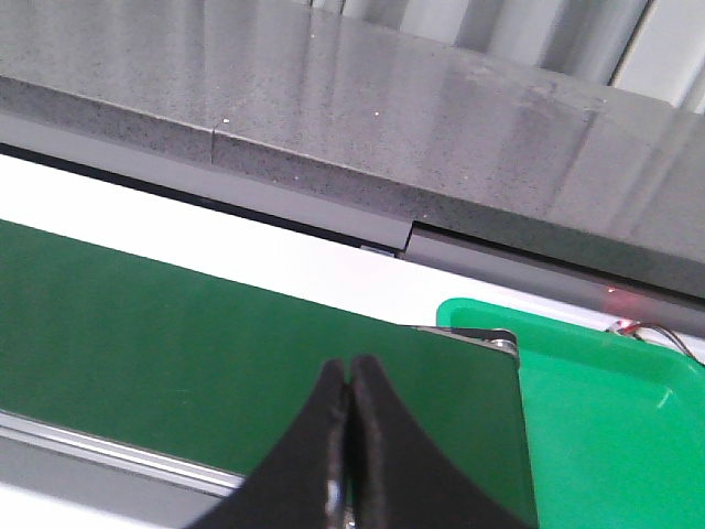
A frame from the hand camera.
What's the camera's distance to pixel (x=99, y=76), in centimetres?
58.3
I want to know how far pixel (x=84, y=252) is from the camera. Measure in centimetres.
40.0
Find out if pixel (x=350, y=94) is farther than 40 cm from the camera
Yep
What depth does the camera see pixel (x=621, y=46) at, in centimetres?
102.2
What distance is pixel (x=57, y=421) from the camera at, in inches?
11.5
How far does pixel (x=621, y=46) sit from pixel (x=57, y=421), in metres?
1.095
